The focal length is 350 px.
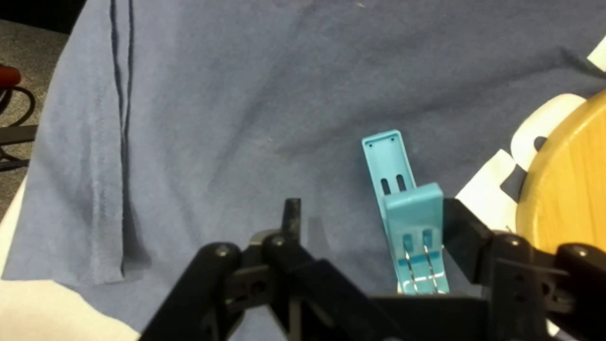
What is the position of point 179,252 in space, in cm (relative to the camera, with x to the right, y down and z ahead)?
(-7.9, 5.2, 21.9)

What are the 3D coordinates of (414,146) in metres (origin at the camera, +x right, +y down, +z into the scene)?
(0.061, -0.014, 0.194)

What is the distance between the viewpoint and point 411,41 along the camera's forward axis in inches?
7.24

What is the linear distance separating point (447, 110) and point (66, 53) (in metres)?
0.216

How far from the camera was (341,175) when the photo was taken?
0.660 feet

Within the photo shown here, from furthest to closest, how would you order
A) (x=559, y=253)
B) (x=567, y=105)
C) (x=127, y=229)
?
(x=127, y=229) → (x=567, y=105) → (x=559, y=253)

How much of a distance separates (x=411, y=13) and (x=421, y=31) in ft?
0.034

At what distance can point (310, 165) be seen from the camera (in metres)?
0.201

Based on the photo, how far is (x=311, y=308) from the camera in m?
0.088

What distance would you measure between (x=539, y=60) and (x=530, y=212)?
0.082 m

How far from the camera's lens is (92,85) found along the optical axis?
0.645 feet

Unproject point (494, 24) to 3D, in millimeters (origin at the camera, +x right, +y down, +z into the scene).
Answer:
(98, -76, 180)

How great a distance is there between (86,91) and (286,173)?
12.3 centimetres

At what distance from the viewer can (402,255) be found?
163mm

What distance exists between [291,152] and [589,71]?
0.527 feet

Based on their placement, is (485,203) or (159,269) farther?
(159,269)

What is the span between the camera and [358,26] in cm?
18.4

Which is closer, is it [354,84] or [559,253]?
[559,253]

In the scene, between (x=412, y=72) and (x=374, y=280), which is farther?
(x=374, y=280)

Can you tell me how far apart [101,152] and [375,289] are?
18.6cm

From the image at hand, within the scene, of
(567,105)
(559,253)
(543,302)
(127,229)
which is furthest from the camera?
(127,229)

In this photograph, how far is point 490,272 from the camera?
0.318ft

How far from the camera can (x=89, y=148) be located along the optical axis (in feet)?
0.661
